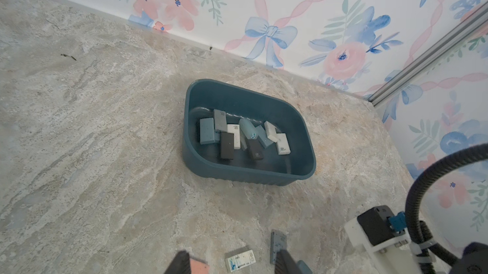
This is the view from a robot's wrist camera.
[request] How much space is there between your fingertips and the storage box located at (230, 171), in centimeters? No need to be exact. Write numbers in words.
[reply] twenty-three centimetres
